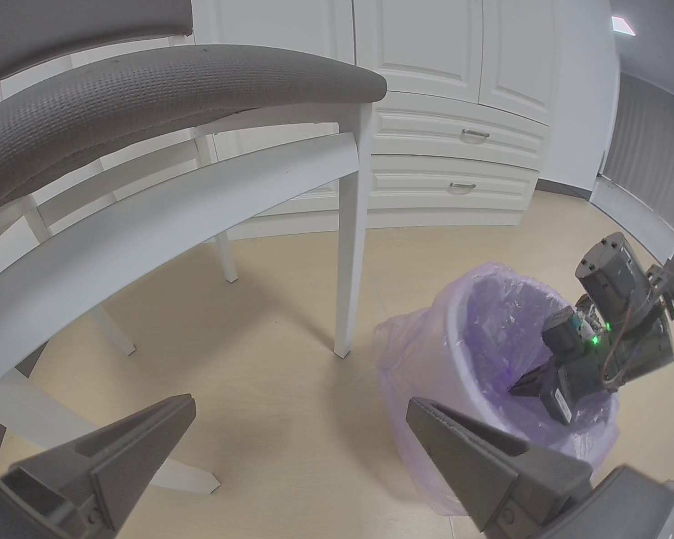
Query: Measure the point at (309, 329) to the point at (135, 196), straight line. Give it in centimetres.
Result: About 45 centimetres
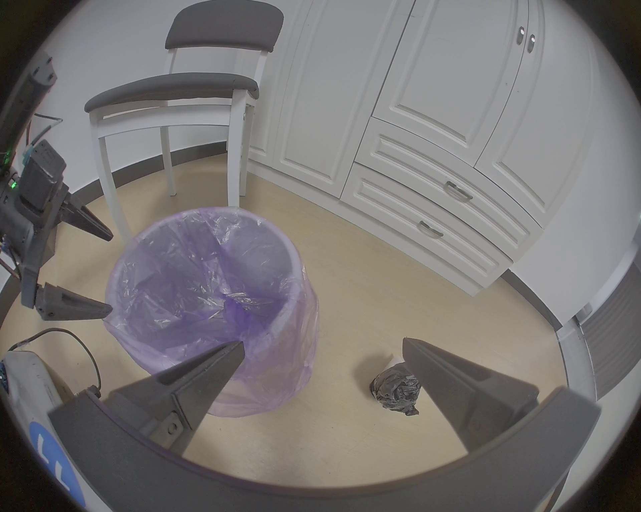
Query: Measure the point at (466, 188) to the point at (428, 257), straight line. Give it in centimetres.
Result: About 33 centimetres
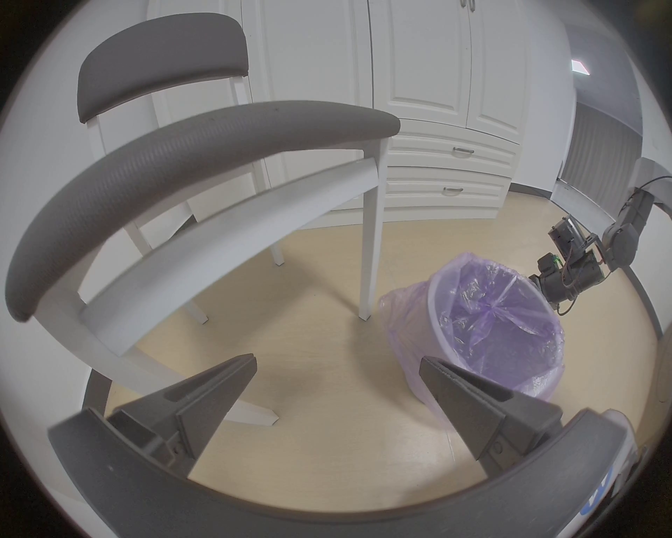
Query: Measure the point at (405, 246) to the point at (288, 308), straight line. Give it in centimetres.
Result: About 49 centimetres
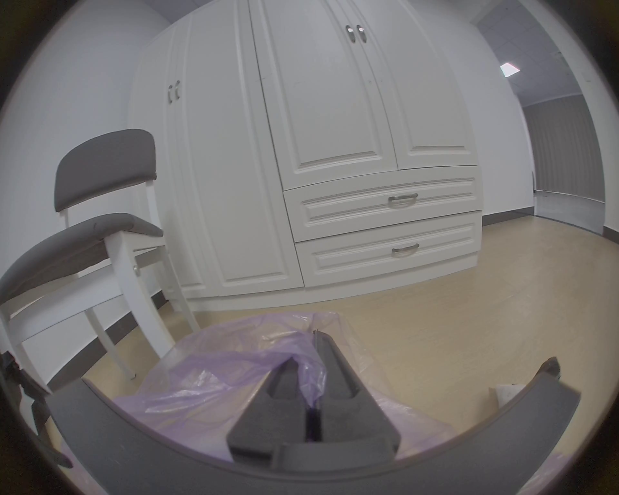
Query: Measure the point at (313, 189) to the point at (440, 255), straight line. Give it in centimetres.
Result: About 56 centimetres
